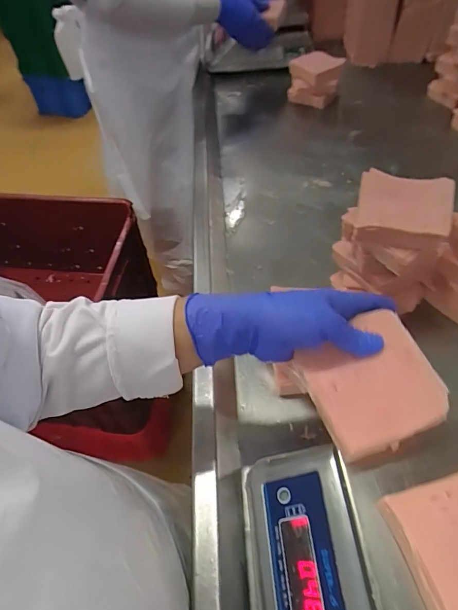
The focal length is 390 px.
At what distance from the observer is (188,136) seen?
1.16 metres

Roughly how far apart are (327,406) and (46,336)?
22.6 cm

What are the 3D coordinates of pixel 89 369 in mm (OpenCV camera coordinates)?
(-111, 51, 307)

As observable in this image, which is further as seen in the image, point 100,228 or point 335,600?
point 100,228

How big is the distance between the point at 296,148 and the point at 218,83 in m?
0.43

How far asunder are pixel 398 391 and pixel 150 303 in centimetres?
20.8

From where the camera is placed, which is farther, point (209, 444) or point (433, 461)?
point (209, 444)

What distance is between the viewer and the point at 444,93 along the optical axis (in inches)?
35.34

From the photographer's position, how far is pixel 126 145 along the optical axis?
3.799 feet

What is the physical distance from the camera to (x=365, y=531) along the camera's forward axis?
277 millimetres

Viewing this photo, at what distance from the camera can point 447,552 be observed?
240 mm

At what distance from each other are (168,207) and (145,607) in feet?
3.68

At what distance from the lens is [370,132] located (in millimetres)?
838

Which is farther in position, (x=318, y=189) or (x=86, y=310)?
(x=318, y=189)

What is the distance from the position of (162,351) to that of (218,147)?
2.198 ft

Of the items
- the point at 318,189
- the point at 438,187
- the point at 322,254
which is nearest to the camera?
the point at 438,187

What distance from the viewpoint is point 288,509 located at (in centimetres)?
33.9

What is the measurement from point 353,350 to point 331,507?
133 mm

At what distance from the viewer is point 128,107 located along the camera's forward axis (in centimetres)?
107.0

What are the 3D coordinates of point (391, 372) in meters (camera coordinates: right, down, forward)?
(0.125, 0.052, 0.296)

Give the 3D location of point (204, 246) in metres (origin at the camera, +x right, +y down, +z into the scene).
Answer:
(-0.041, -0.098, 0.640)

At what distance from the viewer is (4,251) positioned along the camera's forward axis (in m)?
1.04

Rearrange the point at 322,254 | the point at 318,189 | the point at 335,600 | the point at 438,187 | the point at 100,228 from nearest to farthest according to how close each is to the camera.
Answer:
the point at 335,600 → the point at 438,187 → the point at 322,254 → the point at 318,189 → the point at 100,228
